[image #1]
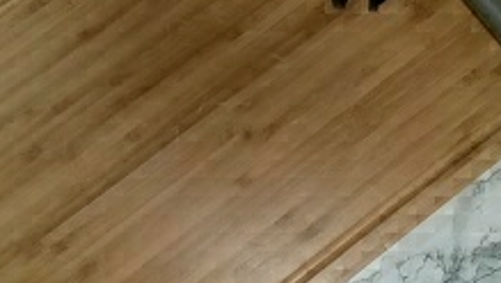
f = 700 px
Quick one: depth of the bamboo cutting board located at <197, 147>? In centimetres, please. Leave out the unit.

45.0

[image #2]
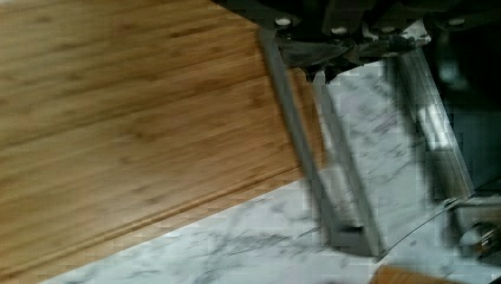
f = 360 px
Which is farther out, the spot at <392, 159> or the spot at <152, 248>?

spot at <392, 159>

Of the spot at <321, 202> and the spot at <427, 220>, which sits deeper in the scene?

spot at <427, 220>

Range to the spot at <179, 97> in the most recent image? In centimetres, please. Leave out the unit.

41.6

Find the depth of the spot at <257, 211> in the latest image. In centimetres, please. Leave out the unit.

43.7

